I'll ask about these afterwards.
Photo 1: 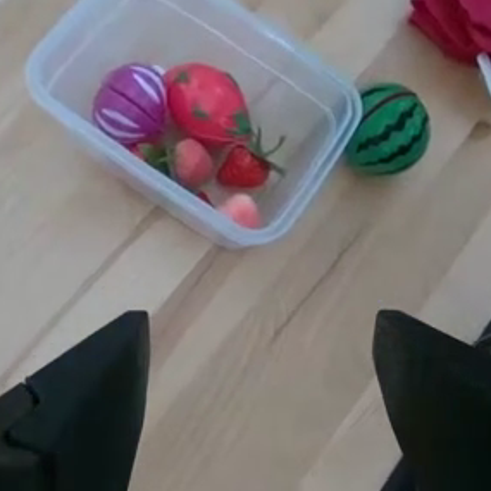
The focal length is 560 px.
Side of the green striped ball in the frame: right.
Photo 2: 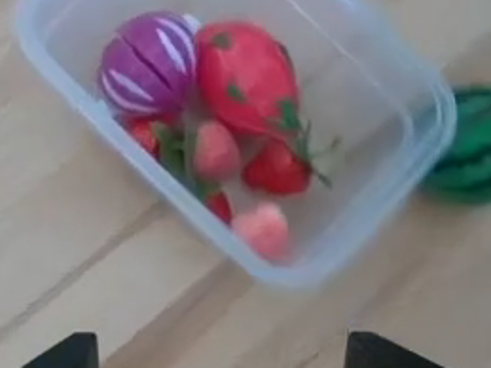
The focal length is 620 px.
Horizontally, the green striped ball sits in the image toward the right.
